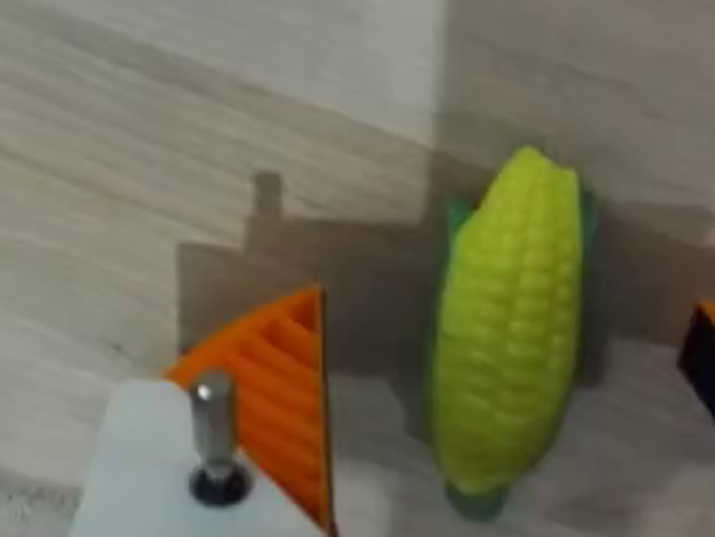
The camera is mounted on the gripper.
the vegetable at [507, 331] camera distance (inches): 7.1
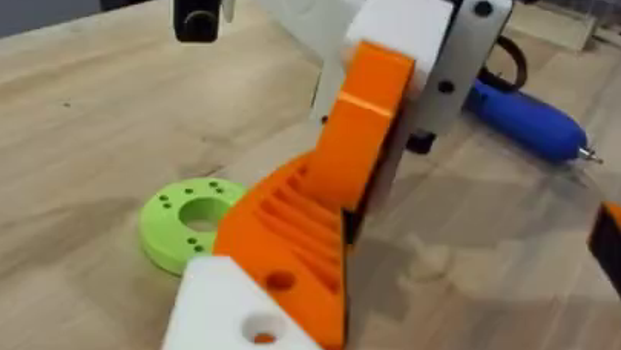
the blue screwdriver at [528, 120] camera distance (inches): 21.1
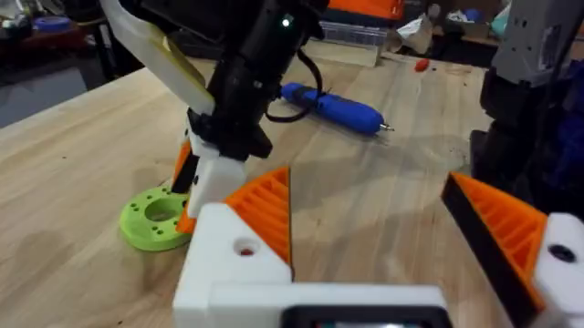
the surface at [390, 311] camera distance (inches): 3.7
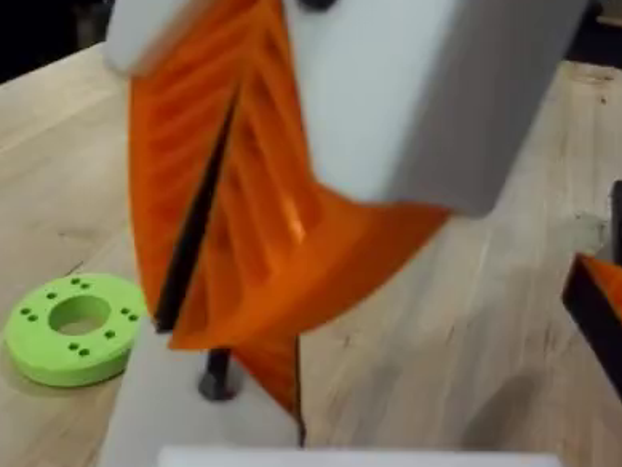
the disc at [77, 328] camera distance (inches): 15.0
